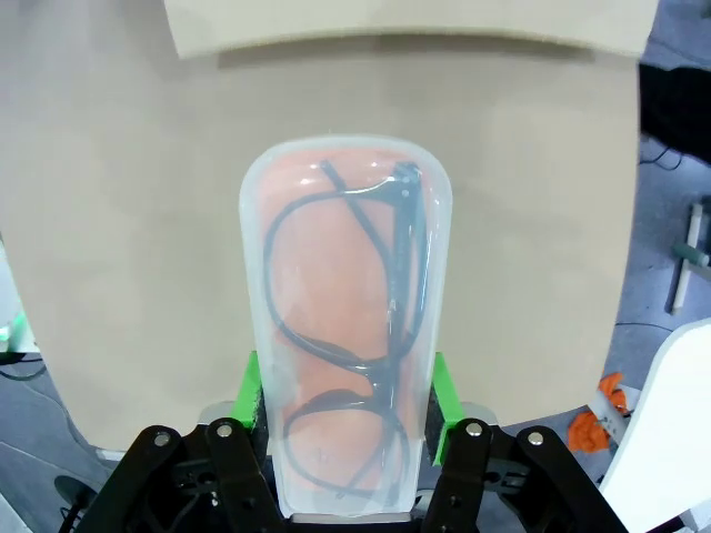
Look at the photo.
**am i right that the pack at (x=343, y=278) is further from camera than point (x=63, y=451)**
No.

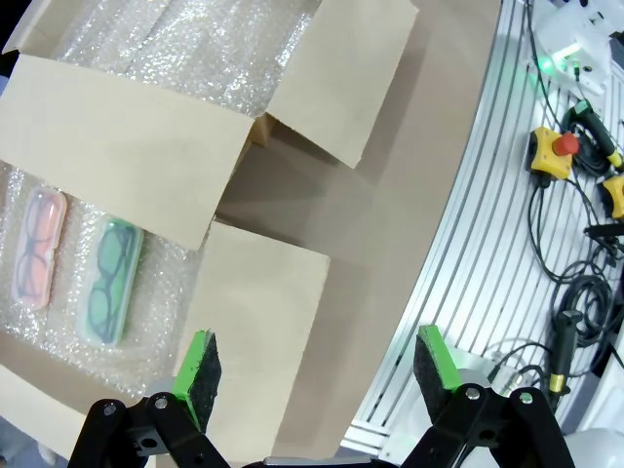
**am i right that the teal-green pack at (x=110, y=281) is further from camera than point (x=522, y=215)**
No.

